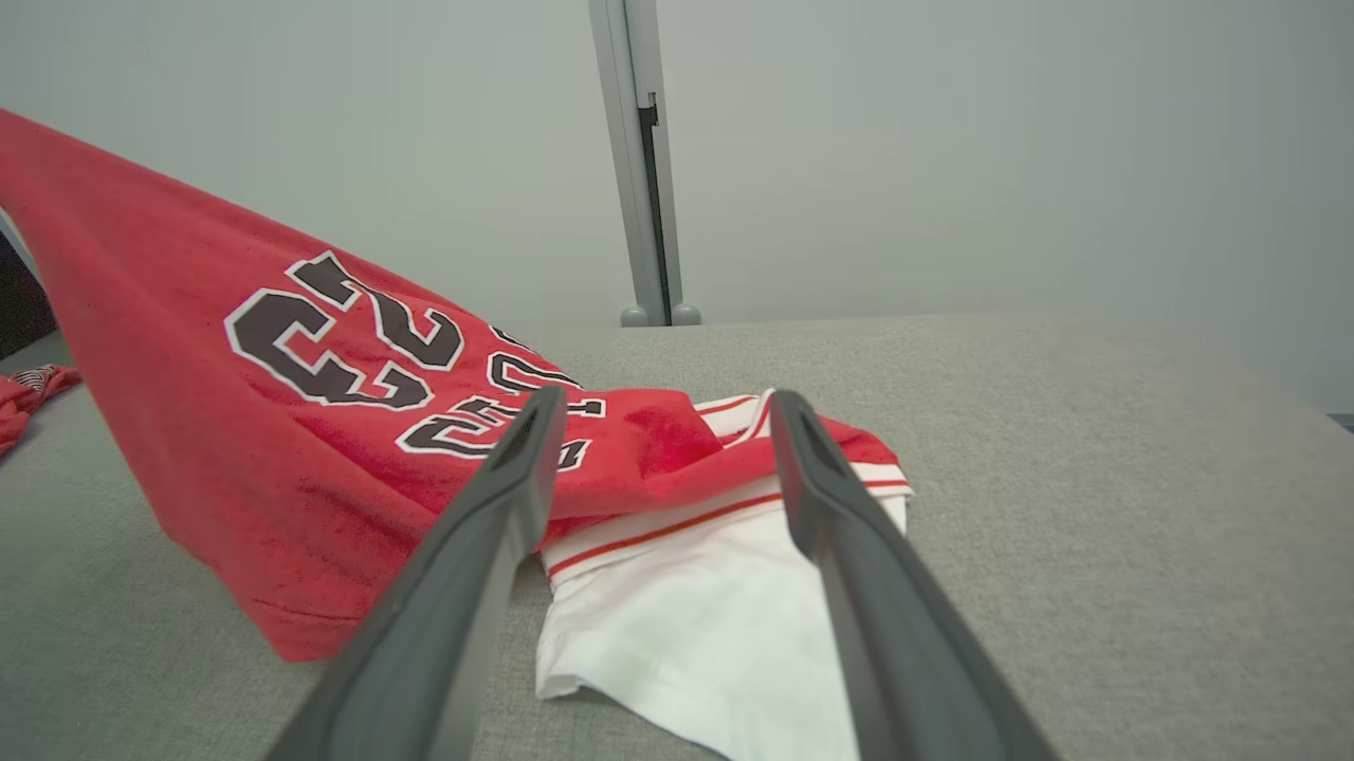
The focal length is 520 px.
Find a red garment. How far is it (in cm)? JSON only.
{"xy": [308, 392], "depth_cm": 19.6}
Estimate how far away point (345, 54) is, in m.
0.570
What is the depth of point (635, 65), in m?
0.555
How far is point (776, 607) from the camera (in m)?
0.188
